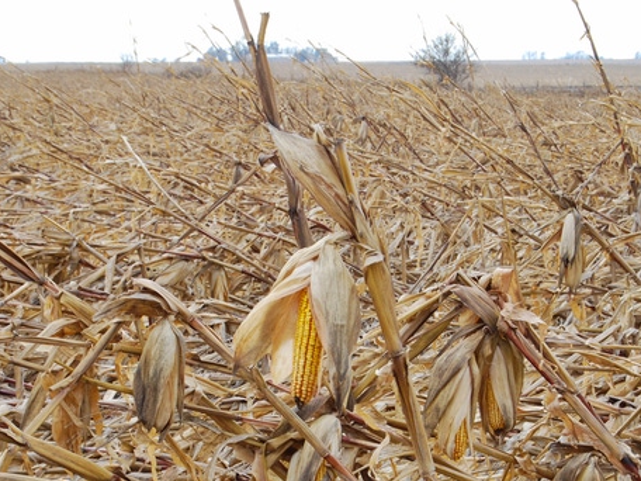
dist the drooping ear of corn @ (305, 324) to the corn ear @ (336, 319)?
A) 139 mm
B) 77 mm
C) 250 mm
A
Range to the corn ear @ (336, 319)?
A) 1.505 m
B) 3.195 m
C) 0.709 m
A
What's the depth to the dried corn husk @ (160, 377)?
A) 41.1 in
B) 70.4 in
B
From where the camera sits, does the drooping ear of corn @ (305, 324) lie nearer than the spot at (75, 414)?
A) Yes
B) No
A
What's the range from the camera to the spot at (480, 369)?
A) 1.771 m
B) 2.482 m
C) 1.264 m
A
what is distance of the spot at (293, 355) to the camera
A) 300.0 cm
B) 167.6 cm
B
